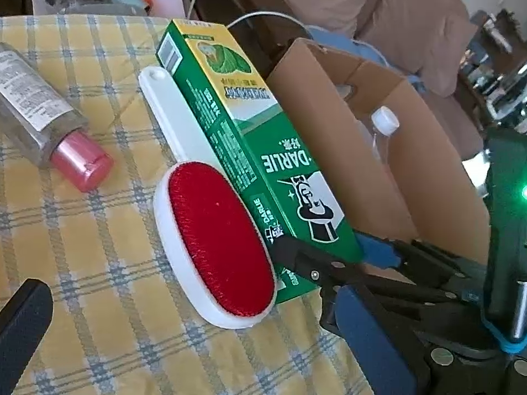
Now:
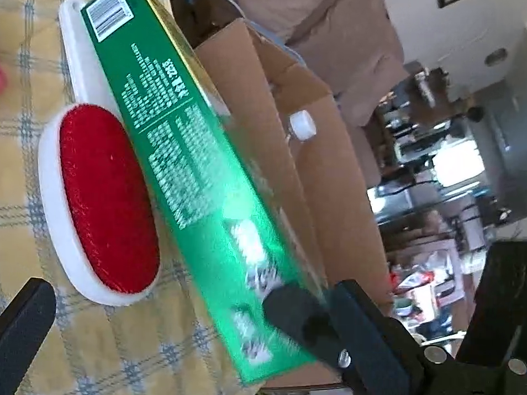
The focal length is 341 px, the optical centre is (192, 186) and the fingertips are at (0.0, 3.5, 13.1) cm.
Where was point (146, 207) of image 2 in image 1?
[255, 239]
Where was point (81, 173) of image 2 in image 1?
[194, 222]
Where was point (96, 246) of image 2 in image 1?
[217, 281]
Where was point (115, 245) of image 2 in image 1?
[233, 277]
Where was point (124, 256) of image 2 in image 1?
[242, 285]
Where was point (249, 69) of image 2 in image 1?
[319, 85]
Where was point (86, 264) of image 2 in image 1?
[211, 298]
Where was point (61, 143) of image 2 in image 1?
[171, 201]
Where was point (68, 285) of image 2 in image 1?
[199, 318]
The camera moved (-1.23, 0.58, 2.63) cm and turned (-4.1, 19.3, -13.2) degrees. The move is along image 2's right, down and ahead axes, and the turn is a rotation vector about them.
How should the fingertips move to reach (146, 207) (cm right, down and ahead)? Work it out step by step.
Match in image 1: (255, 239)
Lens distortion: too large to triangulate
Depth ≈ 18.0 cm
Right of the camera = (x − centre x) × depth / focal length = (146 − 192) × 18.0 / 341 = -2.4 cm
Down from the camera = (y − centre y) × depth / focal length = (207 − 186) × 18.0 / 341 = 1.1 cm
From the fingertips = (right, down, depth) − fingertips = (-2.4, 1.1, 18.0) − (0.0, 3.5, 13.1) = (-2.4, -2.4, 4.9) cm
Would closing now pinch that exact spot? no
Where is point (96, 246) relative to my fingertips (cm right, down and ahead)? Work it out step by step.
Match in image 1: (217, 281)
Lens distortion: too large to triangulate
Depth ≈ 15.0 cm
Right of the camera ≈ -4.4 cm
Down from the camera ≈ 2.7 cm
From the fingertips = (right, down, depth) − fingertips = (-4.4, 2.7, 15.0) − (0.0, 3.5, 13.1) = (-4.4, -0.8, 1.9) cm
Would closing now pinch that exact spot? no
